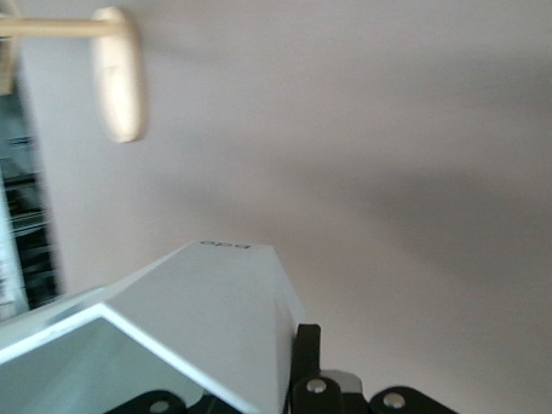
Query: The surface at [235, 220] or the surface at [44, 143]: which one is farther away from the camera?
Result: surface at [44, 143]
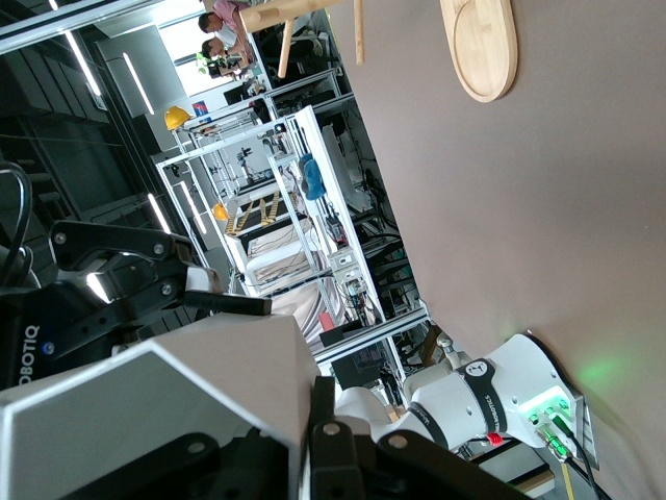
Query: The surface at [26, 364] or the peg located at [359, 26]: which one is farther away from the camera?
Result: peg located at [359, 26]
